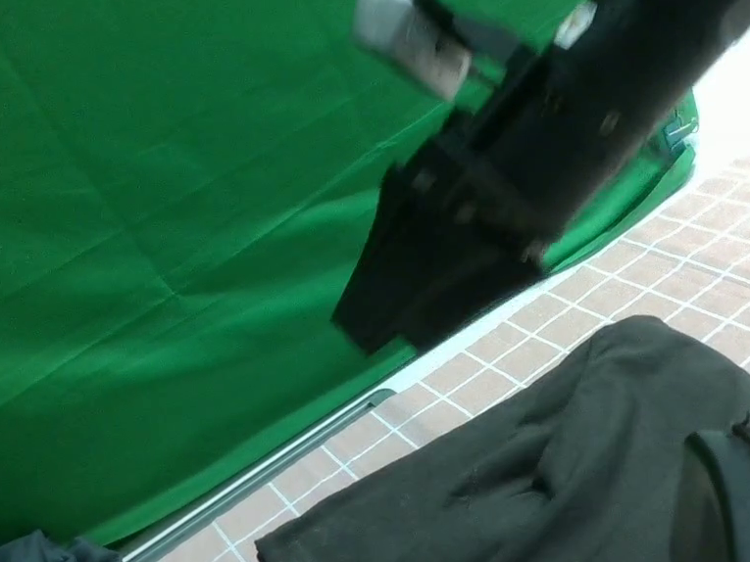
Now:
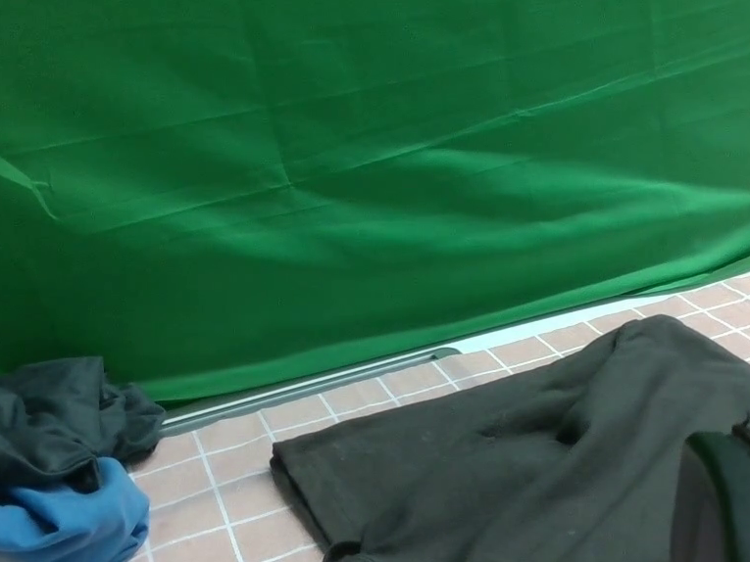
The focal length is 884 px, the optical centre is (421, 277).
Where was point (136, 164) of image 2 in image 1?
[8, 331]
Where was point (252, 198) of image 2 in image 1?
[140, 320]
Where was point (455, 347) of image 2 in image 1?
[387, 387]
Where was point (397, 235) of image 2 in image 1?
[298, 303]
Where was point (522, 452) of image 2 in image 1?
[478, 505]
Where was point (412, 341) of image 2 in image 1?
[344, 395]
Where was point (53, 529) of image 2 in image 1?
out of view
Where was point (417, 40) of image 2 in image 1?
[257, 112]
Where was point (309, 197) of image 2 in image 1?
[197, 298]
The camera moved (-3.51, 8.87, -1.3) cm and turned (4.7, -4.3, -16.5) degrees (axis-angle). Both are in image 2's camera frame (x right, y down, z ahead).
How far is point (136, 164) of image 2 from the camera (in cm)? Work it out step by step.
In image 1: (8, 331)
Lens distortion: small
Without the rotation = (8, 331) rotated by (-4.7, 4.3, 16.5) degrees = (76, 293)
Shift in y = 293 - 164 = 129 px
Pixels from centre = 293 - 277 = 16 px
Depth = (focal length * move down - pixels from centre * move ahead) / shift = (884 * 8.87 - 16 * (-1.3)) / 129 = (7841.08 - (-20.8)) / 129 = 7861.88 / 129 = 60.9 cm
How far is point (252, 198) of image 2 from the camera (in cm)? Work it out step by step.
In image 1: (140, 320)
Lens distortion: small
Without the rotation = (140, 320) rotated by (-4.7, 4.3, 16.5) degrees = (199, 319)
Shift in y = 319 - 198 = 121 px
Pixels from centre = 319 - 277 = 42 px
Depth = (focal length * move down - pixels from centre * move ahead) / shift = (884 * 8.87 - 42 * (-1.3)) / 121 = (7841.08 - (-54.6)) / 121 = 7895.68 / 121 = 65.3 cm
